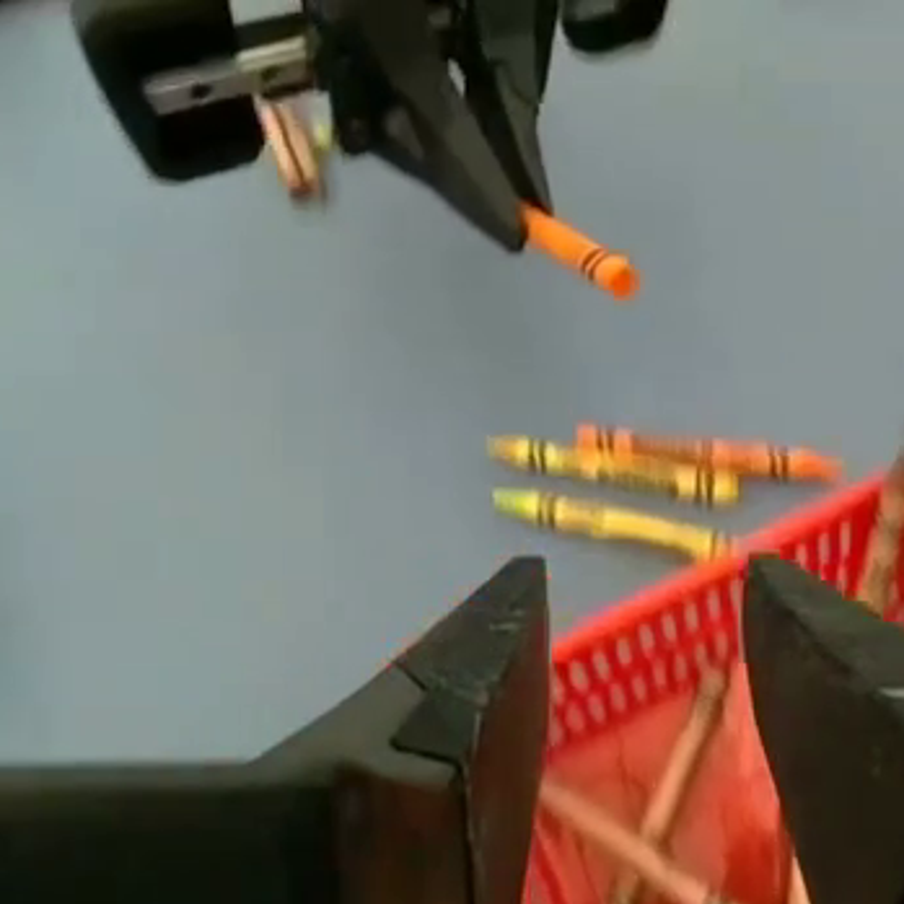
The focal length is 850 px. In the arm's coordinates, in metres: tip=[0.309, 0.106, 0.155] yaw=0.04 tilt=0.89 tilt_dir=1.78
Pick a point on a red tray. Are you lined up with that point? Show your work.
Red tray: pixel (736, 809)
Where the gripper would land if lowered straight down: (714, 791)
Error right in the picture ≈ 0.006 m
Error up in the picture ≈ -0.005 m
Picture right, in the arm's axes = (cos(yaw), sin(yaw)) = (cos(0.04), sin(0.04)) = (0.999, 0.040)
Picture up, in the arm's axes = (-sin(yaw), cos(yaw)) = (-0.040, 0.999)
Move = error right * picture right + error up * picture up = 0.006 * (0.999, 0.040) + (-0.005) * (-0.040, 0.999) = (0.006, -0.005) m
Target = tip + move = (0.309, 0.106) + (0.006, -0.005) = (0.315, 0.101) m
Length of the move = sqrt(0.006^2 + (-0.005)^2) = 0.008 m
Lined up (within 0.02 m)? 0.008 < 0.02, so yes
